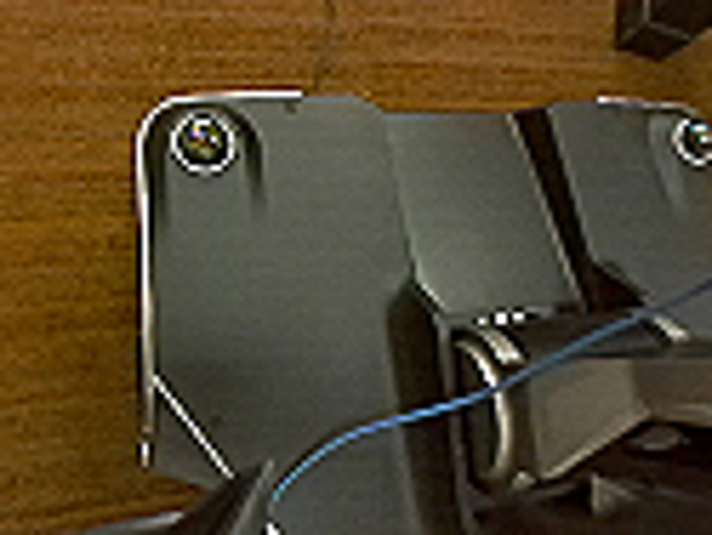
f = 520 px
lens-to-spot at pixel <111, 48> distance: 0.666 meters.
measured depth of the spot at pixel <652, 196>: 0.578 meters.
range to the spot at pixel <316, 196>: 0.462 meters.
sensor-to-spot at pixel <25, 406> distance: 0.632 meters.
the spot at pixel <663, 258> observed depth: 0.559 meters.
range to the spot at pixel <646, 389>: 0.284 meters.
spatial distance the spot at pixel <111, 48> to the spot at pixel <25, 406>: 0.469 meters.
